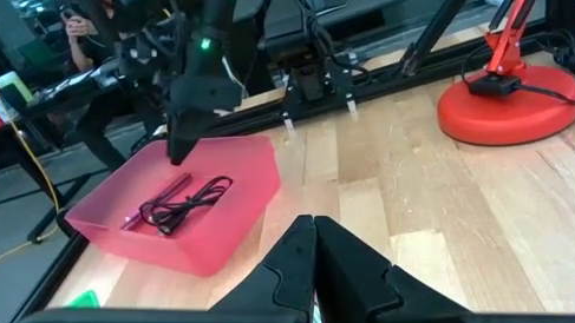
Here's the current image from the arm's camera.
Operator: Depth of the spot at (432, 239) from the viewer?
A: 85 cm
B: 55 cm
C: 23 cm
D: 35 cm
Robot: D
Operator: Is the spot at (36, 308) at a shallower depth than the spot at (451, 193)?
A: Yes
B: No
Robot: B
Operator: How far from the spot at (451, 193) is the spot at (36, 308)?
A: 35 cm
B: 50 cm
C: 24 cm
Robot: B
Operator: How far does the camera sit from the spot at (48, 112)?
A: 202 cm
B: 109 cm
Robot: A
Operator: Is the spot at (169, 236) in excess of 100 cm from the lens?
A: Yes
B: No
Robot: B
